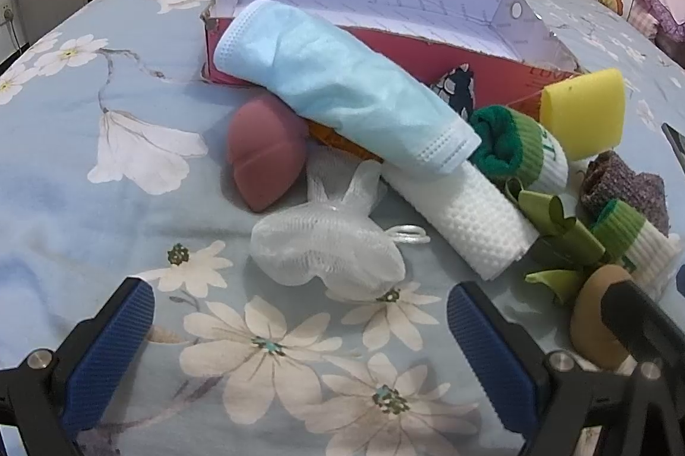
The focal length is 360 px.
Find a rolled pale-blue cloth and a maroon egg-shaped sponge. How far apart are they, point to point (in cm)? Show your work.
Rolled pale-blue cloth: at (344, 91), depth ≈ 14.8 cm
Maroon egg-shaped sponge: at (264, 154), depth ≈ 15.5 cm
Offset across the image ≈ 4.2 cm
Depth offset = 15.5 − 14.8 = 0.7 cm
Distance = √(offset across the image² + depth offset²) = √(4.2² + 0.7²) = 4.3 cm
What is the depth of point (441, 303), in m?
0.14
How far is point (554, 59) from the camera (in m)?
0.25
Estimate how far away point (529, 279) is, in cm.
13.1
